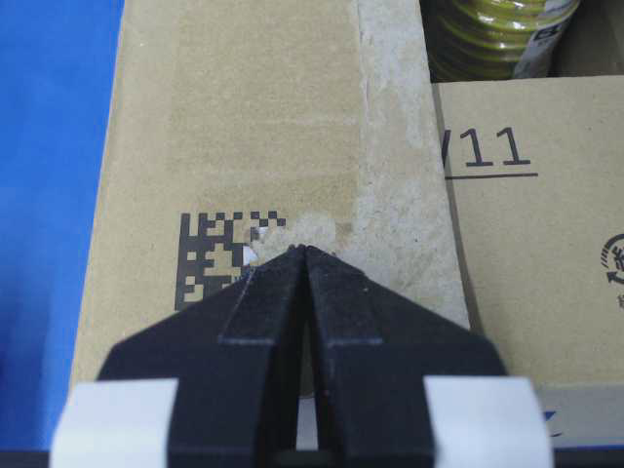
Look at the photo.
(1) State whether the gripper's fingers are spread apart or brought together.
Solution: brought together
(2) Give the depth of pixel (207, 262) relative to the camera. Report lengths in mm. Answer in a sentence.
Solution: That's 197 millimeters.
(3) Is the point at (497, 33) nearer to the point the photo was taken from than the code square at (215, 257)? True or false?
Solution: false
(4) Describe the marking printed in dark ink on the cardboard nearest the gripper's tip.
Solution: a blocky square code
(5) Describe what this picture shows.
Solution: A dark gripper with pale pads reaches over brown cardboard boxes, with a shiny yellow-green object at the top and a blue surface on the left.
